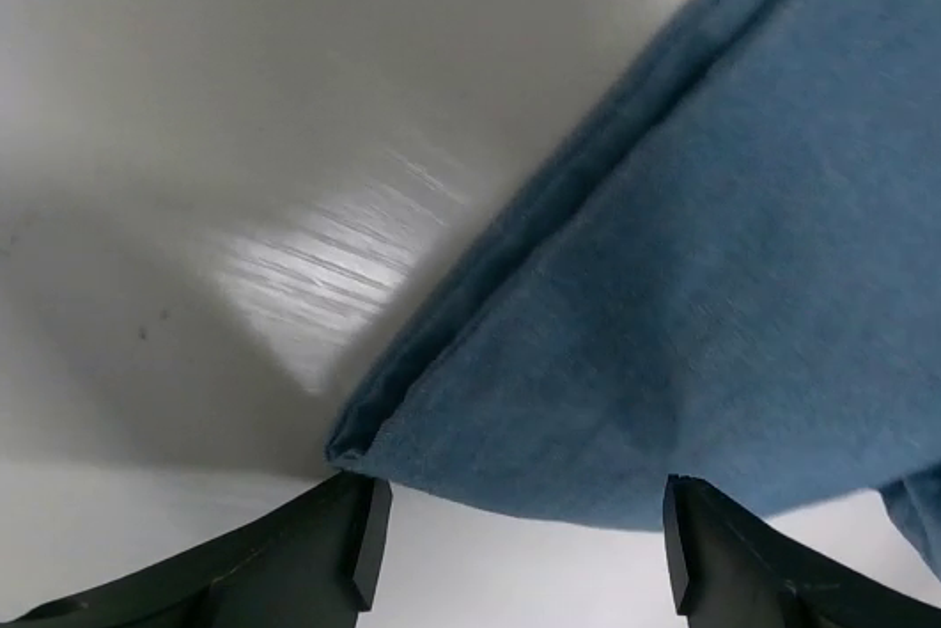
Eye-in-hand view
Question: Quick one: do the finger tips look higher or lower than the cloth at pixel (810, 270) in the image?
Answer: lower

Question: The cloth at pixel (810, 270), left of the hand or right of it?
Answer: right

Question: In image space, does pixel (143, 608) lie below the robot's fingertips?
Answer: yes

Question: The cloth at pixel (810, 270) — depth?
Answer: 14.0 cm

